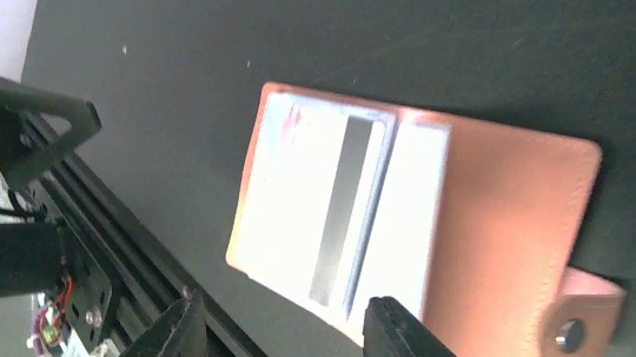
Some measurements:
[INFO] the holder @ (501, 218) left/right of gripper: right
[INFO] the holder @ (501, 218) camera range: 16 cm
